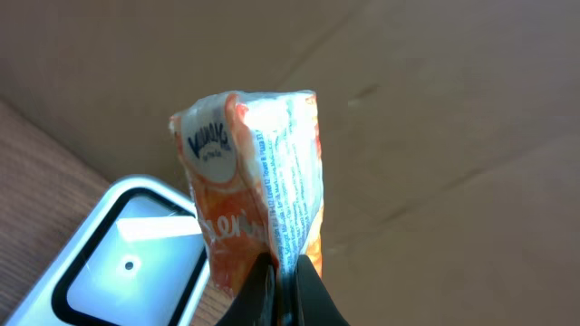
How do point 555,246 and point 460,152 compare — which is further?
point 555,246

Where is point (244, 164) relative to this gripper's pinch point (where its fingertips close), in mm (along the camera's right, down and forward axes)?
(-12, -34, -11)

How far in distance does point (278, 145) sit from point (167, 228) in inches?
5.82

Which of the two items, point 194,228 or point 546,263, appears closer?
point 194,228

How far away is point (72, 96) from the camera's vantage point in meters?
0.249

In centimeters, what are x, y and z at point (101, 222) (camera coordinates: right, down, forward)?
(-11.2, 3.6, 17.5)

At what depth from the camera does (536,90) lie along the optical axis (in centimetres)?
17.2

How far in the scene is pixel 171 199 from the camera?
0.676ft

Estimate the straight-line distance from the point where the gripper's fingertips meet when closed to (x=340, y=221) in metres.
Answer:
0.165

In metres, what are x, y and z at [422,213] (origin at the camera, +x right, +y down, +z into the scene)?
(0.107, 0.041, 0.232)

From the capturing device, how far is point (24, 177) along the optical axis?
0.232 m

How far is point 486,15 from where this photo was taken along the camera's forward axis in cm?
15.9

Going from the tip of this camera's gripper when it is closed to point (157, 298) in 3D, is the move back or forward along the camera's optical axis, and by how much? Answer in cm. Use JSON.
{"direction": "forward", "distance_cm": 8.7}

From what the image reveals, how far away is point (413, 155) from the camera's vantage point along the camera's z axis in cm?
20.9

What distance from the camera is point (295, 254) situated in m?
0.086

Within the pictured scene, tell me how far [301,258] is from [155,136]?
0.678 feet

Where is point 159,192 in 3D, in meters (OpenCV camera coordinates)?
(-0.089, 0.021, 0.202)

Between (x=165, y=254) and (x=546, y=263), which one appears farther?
(x=546, y=263)

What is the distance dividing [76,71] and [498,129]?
315 mm

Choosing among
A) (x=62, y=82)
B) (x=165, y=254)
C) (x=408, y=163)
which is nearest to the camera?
(x=165, y=254)

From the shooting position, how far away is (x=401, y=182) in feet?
0.727

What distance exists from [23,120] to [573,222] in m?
0.446

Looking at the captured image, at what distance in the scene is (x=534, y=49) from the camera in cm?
16.2

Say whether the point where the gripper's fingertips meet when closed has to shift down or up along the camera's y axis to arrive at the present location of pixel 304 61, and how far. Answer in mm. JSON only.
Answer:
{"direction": "up", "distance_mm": 101}

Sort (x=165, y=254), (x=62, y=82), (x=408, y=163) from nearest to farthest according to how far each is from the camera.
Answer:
(x=165, y=254) < (x=408, y=163) < (x=62, y=82)

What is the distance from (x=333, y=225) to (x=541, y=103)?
0.544 ft

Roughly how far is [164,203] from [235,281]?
0.118 meters
